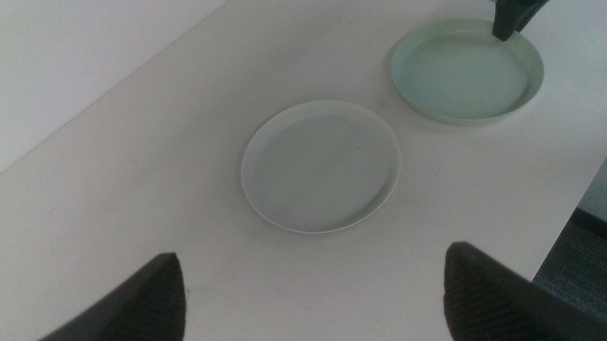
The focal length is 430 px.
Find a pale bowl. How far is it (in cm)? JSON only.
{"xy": [321, 166], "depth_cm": 52.8}
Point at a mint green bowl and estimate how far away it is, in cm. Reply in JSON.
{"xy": [467, 70], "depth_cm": 58.6}
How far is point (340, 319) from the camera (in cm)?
42.2
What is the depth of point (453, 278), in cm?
11.1
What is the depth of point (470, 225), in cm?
45.6
